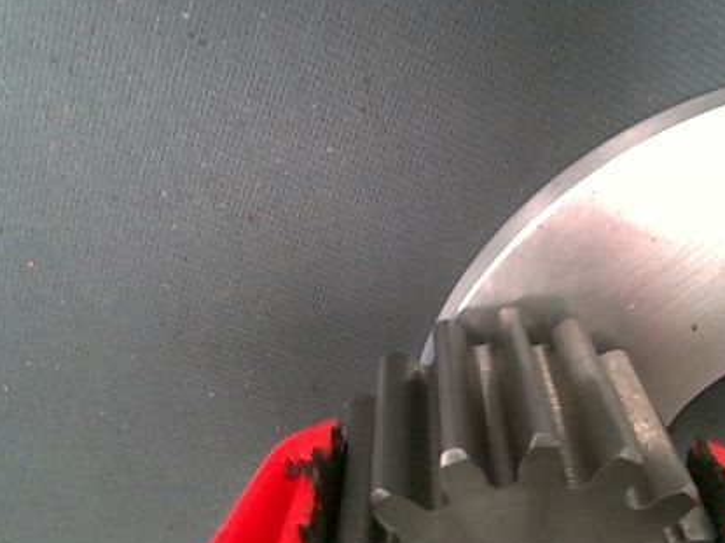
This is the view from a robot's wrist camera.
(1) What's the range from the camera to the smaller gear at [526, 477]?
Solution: 7.2 centimetres
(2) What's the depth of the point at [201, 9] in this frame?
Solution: 9.3 centimetres
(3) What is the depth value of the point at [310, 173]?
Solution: 10.2 centimetres
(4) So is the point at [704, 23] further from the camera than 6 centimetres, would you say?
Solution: yes
